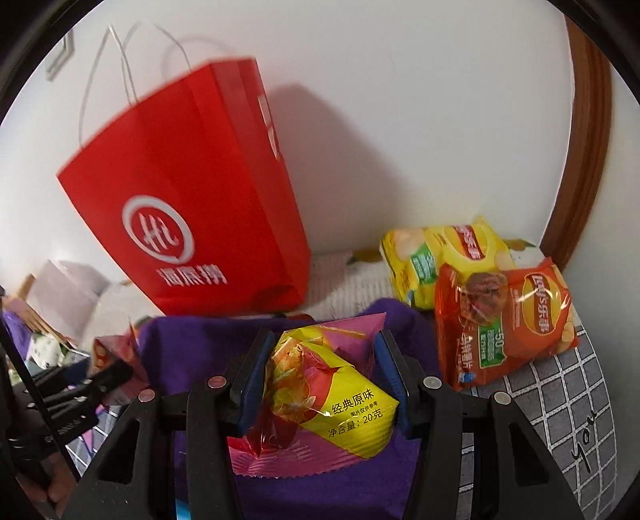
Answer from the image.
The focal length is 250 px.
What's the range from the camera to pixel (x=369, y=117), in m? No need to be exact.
0.23

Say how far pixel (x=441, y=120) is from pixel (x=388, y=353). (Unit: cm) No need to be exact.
28

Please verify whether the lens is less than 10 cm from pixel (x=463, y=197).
no

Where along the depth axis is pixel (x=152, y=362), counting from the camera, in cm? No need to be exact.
25

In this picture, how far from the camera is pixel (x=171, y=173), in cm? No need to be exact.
15

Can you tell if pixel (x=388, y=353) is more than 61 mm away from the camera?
yes

